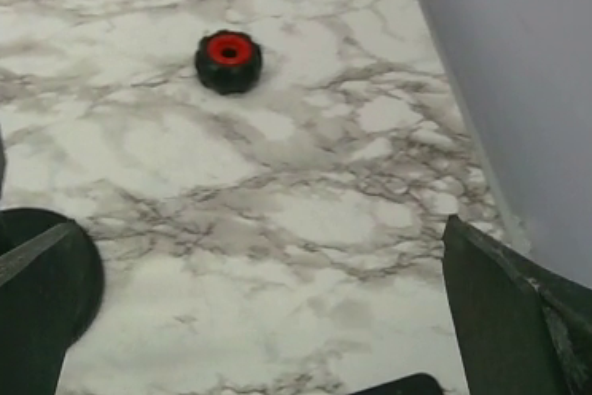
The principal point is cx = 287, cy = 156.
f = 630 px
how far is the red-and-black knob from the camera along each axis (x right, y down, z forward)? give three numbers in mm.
(-50, -83, 532)

